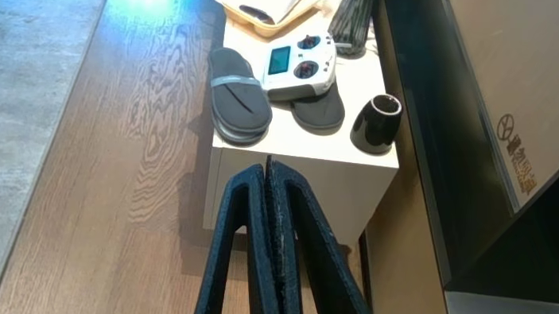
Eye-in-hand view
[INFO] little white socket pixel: No little white socket in this image.
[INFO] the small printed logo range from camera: 85 centimeters.
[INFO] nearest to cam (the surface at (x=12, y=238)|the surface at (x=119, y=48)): The surface at (x=12, y=238).
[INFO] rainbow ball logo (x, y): Not found.
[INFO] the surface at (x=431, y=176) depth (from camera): 106 centimeters.
